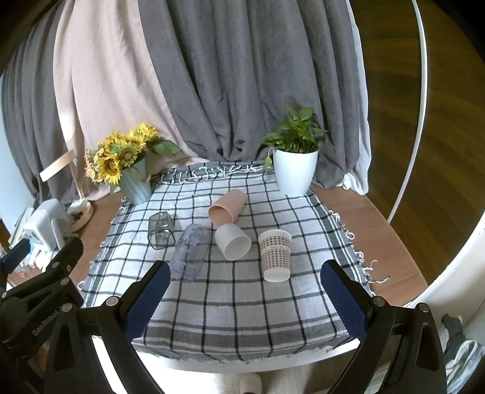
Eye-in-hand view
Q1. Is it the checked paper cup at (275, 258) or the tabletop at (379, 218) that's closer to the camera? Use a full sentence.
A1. Comparing the checked paper cup at (275, 258) and the tabletop at (379, 218), the smaller distance from the camera belongs to the checked paper cup.

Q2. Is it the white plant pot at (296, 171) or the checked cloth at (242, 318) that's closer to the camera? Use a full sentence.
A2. Comparing the white plant pot at (296, 171) and the checked cloth at (242, 318), the smaller distance from the camera belongs to the checked cloth.

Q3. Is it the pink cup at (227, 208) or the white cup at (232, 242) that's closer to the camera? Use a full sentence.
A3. Comparing the pink cup at (227, 208) and the white cup at (232, 242), the smaller distance from the camera belongs to the white cup.

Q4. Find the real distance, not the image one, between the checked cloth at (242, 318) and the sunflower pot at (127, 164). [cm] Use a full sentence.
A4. Taking depth into account, the checked cloth at (242, 318) and the sunflower pot at (127, 164) are 48.8 centimetres apart.

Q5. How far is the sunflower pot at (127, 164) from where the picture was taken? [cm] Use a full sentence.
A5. The sunflower pot at (127, 164) sits 44.6 centimetres from the camera.

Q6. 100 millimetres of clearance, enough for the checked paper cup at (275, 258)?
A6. yes

